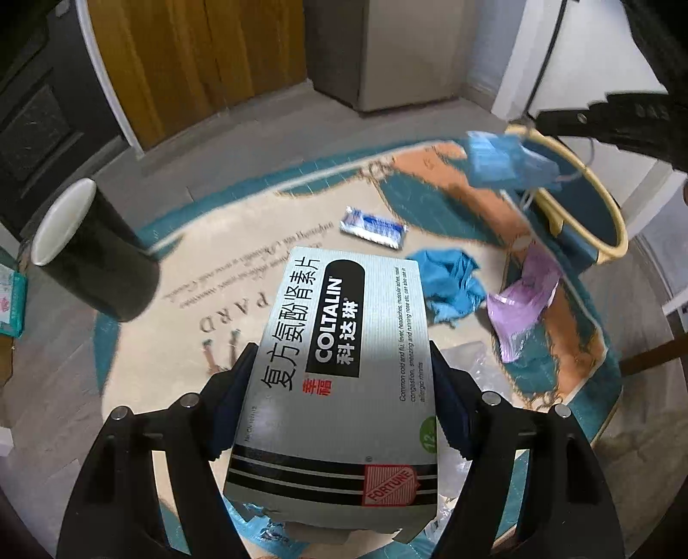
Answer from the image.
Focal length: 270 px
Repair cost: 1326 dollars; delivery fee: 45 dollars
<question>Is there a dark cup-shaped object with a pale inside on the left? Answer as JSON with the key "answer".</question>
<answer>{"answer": "yes"}</answer>
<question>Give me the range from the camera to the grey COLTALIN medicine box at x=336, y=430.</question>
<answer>Its depth is about 0.080 m.</answer>
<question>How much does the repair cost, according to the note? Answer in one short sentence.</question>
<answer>The repair costs 1326 dollars.</answer>
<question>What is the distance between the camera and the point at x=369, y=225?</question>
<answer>The depth is 0.227 m.</answer>
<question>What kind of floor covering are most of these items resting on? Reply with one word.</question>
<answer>Rug</answer>
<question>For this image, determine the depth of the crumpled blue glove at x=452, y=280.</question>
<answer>It's roughly 0.159 m from the lens.</answer>
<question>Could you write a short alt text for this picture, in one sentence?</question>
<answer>A black gripper holds a Coltalin medicine box above a patterned rug scattered with small items.</answer>
